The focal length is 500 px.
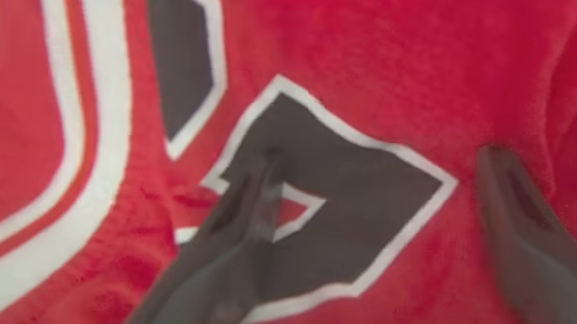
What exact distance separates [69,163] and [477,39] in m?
0.09

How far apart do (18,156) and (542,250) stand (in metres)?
0.11

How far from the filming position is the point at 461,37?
9.4cm

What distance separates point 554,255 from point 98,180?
0.310 feet

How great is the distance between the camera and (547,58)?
3.74 inches

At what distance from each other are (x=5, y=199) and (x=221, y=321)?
72 mm

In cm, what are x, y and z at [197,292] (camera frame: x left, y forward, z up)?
(1.2, 7.6, -1.8)

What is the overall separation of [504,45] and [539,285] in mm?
51

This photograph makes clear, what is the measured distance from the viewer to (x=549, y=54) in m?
0.10

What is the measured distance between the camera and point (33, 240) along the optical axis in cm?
12.3

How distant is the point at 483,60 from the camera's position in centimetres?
9.6

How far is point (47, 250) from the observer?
0.399 feet

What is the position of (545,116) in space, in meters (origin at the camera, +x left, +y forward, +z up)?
(-0.054, 0.097, 0.010)

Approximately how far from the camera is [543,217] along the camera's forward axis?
7.7cm

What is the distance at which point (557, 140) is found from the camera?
9.8 cm

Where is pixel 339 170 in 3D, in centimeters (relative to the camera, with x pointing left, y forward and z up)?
(-1.1, 10.5, -0.2)

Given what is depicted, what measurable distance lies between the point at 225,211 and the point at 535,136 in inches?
2.51

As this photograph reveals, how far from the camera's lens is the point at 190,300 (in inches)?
2.97
